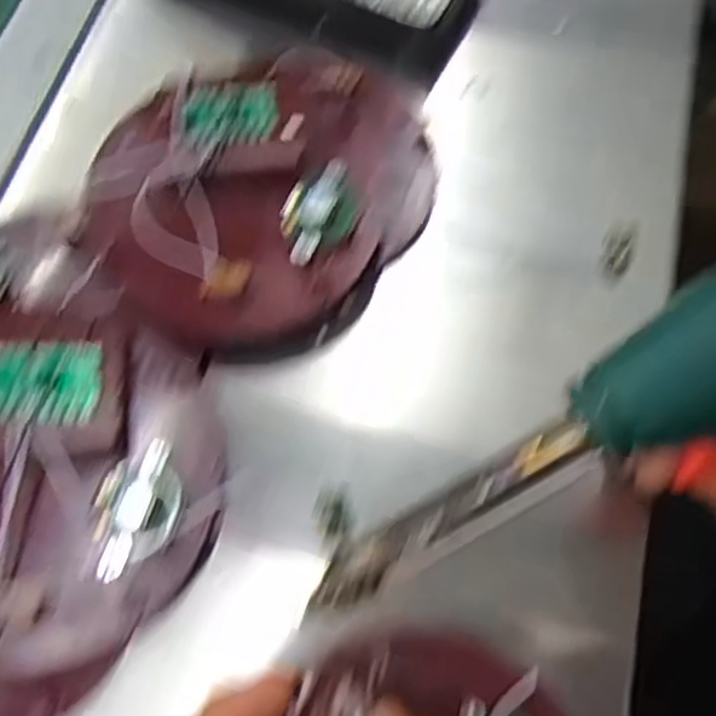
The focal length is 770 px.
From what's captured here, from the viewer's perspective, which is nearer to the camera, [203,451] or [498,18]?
[203,451]

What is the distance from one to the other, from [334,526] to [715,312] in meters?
0.15

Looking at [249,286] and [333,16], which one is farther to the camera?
[333,16]

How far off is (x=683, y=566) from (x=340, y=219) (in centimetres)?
22.3

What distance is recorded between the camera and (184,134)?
0.990 feet

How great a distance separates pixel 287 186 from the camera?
303 millimetres

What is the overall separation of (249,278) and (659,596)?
23.6 cm

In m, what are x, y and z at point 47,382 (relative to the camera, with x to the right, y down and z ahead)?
(-0.104, 0.008, 0.256)

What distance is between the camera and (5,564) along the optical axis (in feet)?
0.80

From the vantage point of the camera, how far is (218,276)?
0.29 meters

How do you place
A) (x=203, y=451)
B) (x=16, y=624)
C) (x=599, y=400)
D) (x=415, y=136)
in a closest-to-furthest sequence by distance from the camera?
(x=599, y=400) < (x=16, y=624) < (x=203, y=451) < (x=415, y=136)

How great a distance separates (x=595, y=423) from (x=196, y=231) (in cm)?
16.6

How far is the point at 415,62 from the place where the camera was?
377mm

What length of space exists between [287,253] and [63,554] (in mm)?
134

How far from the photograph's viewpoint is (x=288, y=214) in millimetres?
301

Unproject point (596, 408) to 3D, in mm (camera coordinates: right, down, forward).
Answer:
(64, 13, 205)

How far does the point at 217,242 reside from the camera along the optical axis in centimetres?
29.1

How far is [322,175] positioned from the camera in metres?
0.31

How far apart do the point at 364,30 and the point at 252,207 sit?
13.2 cm

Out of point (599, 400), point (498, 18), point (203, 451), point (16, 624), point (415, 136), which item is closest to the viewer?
point (599, 400)

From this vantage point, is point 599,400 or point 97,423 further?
point 97,423

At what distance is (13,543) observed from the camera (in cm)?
24.6

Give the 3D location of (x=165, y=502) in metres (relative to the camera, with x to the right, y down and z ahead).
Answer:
(-0.066, 0.050, 0.263)
